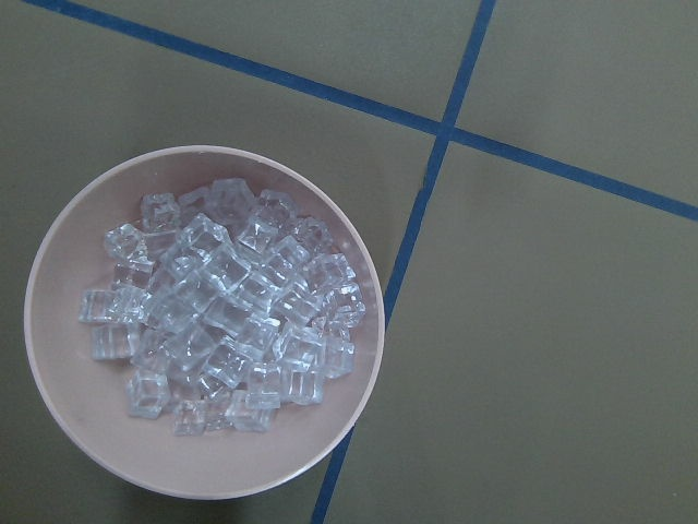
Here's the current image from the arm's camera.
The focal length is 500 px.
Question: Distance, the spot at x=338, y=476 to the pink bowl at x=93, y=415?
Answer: 186 mm

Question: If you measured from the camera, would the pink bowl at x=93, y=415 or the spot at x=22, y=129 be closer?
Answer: the pink bowl at x=93, y=415

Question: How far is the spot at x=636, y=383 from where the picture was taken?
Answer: 390 mm

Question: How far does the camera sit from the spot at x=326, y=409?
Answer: 328 mm

